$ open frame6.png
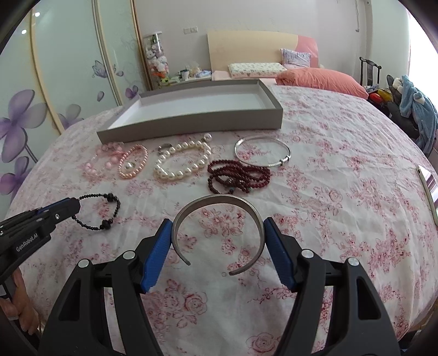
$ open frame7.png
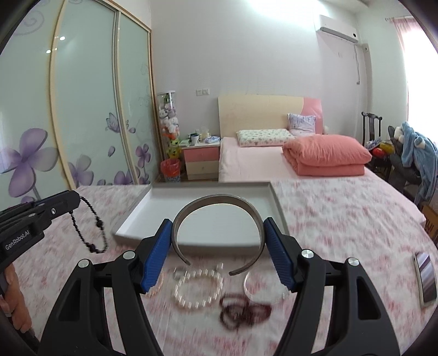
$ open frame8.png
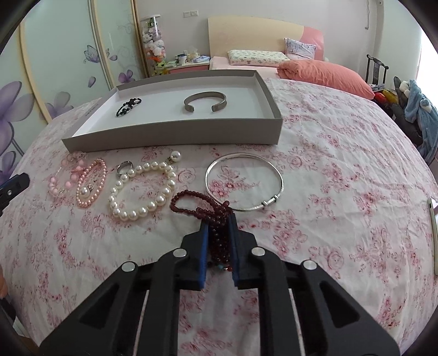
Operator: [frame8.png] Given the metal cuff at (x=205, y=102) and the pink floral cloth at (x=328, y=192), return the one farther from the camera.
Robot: the metal cuff
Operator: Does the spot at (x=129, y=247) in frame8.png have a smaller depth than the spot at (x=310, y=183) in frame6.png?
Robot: yes
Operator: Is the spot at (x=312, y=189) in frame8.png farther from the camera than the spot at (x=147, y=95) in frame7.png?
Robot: no
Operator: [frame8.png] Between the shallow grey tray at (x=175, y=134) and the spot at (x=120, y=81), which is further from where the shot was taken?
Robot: the spot at (x=120, y=81)
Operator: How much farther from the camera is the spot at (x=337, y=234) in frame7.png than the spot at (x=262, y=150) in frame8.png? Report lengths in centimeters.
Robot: 7.9 centimetres
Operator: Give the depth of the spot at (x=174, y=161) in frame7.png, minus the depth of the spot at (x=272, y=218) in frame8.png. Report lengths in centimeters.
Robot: 199.9 centimetres
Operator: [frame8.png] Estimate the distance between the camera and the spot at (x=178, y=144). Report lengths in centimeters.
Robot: around 18.7 centimetres
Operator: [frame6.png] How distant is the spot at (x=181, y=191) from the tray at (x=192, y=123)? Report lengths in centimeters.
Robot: around 11.3 centimetres
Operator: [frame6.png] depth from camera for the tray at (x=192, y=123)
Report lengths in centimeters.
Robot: around 23.8 centimetres
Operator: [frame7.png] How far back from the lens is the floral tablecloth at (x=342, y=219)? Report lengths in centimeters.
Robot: around 29.2 centimetres
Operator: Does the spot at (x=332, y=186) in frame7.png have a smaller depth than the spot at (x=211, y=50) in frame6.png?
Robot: yes
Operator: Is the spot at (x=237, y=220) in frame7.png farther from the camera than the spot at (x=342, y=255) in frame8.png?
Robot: yes
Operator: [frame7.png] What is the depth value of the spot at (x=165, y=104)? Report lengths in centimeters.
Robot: around 193.9 centimetres
